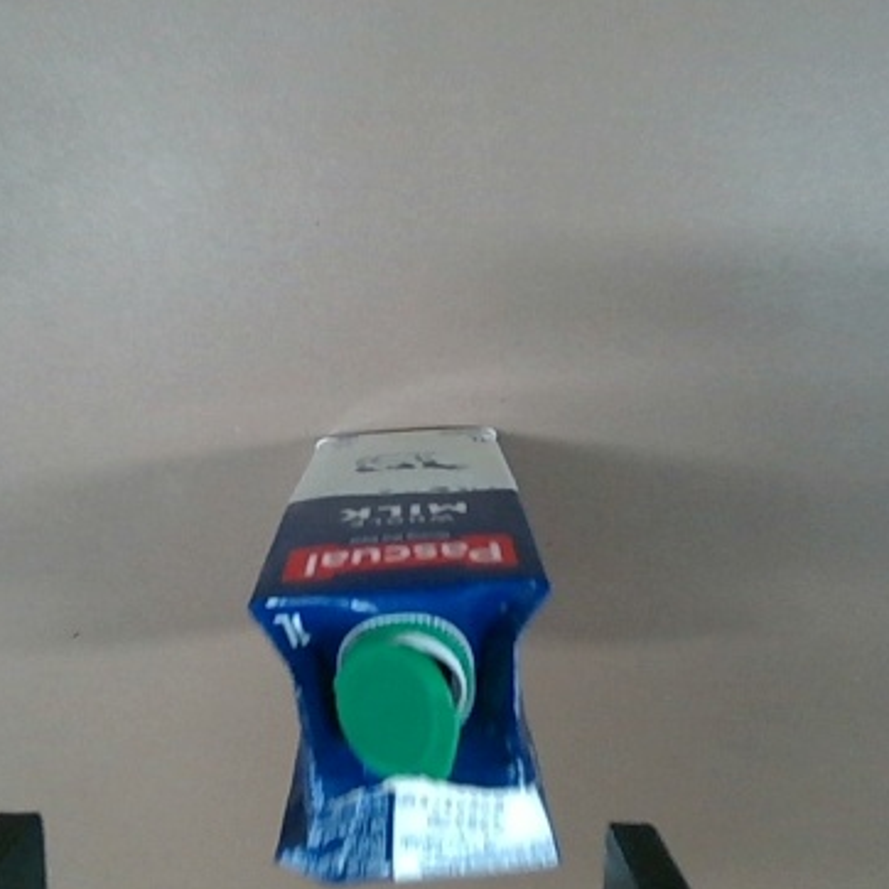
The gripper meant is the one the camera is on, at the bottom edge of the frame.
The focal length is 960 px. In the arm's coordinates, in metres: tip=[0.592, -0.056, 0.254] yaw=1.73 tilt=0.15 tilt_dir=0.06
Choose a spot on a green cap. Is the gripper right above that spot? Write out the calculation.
Green cap: at (408, 674)
Spot straight below the gripper: (342, 736)
Gap right in the picture ~ 0.016 m
Gap up in the picture ~ 0.017 m
Picture right, in the arm's axes = (cos(yaw), sin(yaw)) = (cos(1.73), sin(1.73)) = (-0.159, 0.987)
Picture up, in the arm's axes = (-sin(yaw), cos(yaw)) = (-0.987, -0.159)
Move = gap right * picture right + gap up * picture up = 0.016 * (-0.159, 0.987) + 0.017 * (-0.987, -0.159) = (-0.019, 0.013) m
Target = tip + move = (0.592, -0.056) + (-0.019, 0.013) = (0.573, -0.043) m
Distance to move = sqrt((-0.019)**2 + 0.013**2) = 0.023 m
Lined up (within 0.02 m)? 0.023 >= 0.02, so no
